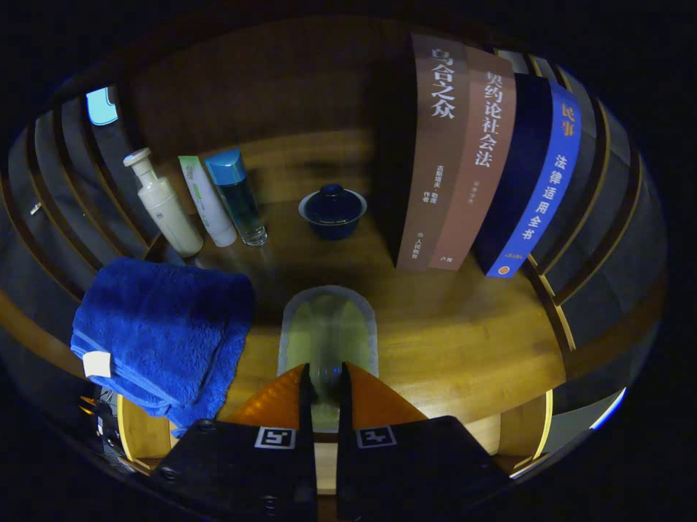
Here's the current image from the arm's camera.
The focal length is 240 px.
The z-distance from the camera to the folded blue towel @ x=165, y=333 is 13 centimeters.
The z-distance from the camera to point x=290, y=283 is 24 centimeters.
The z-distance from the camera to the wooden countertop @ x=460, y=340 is 19 centimeters.
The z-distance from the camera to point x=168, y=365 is 12 centimeters.
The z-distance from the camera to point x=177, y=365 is 12 centimeters.
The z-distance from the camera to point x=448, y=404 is 15 centimeters.
